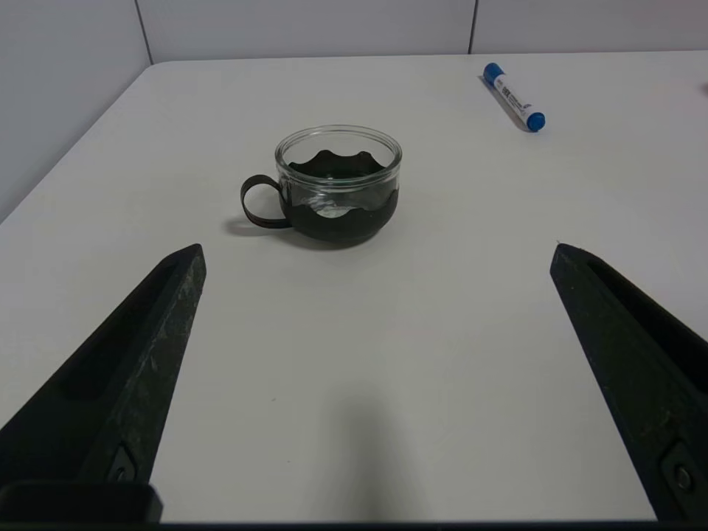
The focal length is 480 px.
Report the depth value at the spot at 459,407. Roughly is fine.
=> 0.23 m
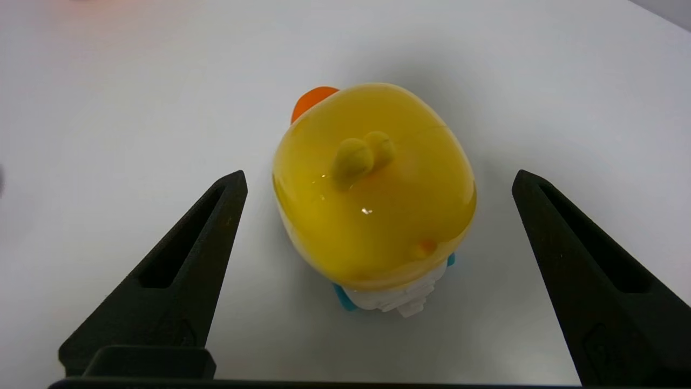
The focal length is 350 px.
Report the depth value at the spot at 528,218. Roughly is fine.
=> 0.11 m
